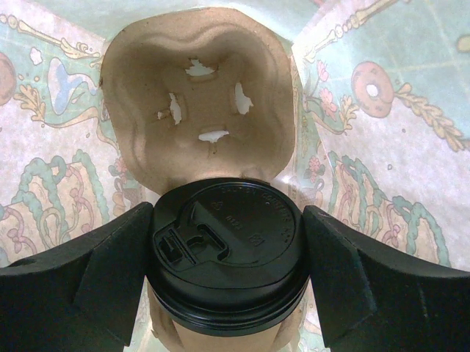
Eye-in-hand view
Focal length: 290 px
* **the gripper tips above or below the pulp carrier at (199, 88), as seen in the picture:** below
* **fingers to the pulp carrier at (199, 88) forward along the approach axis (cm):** 5.6
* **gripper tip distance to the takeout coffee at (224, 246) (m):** 0.031
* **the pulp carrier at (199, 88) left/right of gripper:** left
